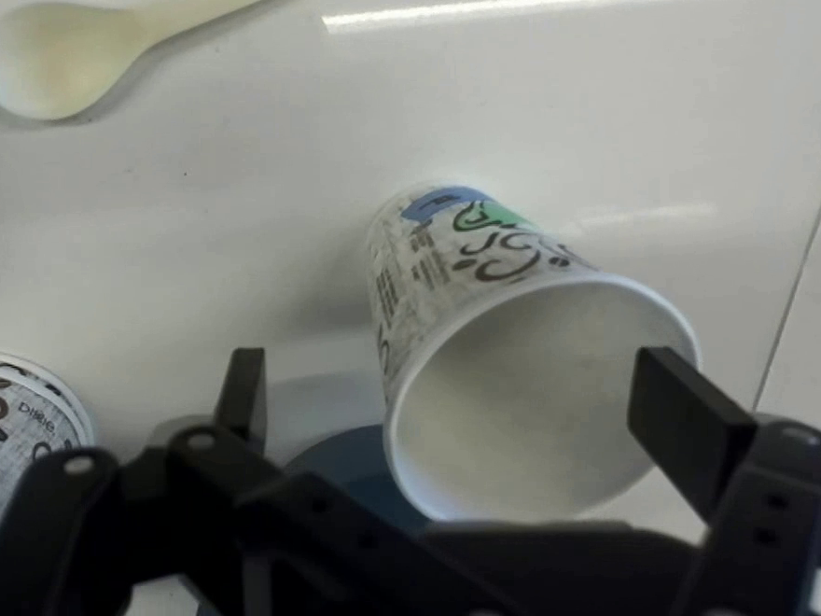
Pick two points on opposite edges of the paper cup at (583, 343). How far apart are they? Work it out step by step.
True span ≈ 7.9 cm
Edge pixels: (382, 364), (692, 332)
Apparent span = √((692 - 382)² + (364 - 332)²) = 312 px
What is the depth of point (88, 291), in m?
0.28
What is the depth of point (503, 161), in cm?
27.3
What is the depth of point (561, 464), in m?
0.21
